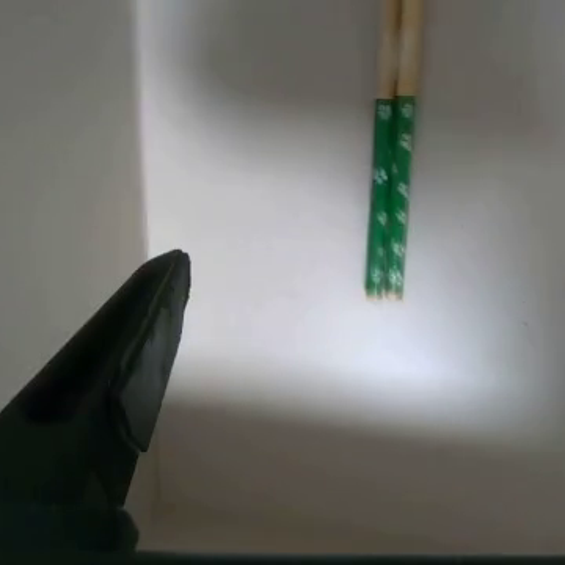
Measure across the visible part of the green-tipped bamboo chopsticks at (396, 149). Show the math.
Actual span ~ 1.5 cm
Edges: (374, 148), (411, 150)
Apparent span = sqrt((411 - 374)**2 + (150 - 148)**2) = 37 px
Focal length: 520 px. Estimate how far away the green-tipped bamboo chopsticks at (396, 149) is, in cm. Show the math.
Distance from the camera = focal length * actual span / apparent span = 520 * 1.5 / 37 = 21.1 cm
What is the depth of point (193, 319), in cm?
23.1
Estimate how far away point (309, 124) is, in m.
0.21
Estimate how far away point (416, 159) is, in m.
0.20
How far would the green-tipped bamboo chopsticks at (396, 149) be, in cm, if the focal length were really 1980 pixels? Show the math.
Distance from the camera = focal length * actual span / apparent span = 1980 * 1.5 / 37 = 80.3 cm
